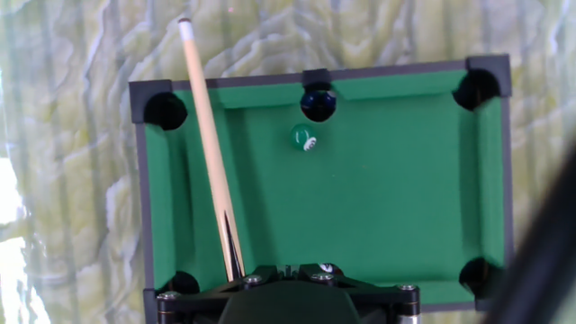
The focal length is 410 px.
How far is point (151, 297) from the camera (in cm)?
38.4
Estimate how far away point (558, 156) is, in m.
0.447
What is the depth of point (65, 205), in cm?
46.1
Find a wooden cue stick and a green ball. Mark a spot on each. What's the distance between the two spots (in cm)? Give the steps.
Wooden cue stick: at (211, 144), depth ≈ 36.9 cm
Green ball: at (302, 136), depth ≈ 37.4 cm
Gap across the image ≈ 8.4 cm
Depth gap = 37.4 − 36.9 = 0.5 cm
Total distance = √(gap across the image² + depth gap²) = √(8.4² + 0.5²) = 8.4 cm
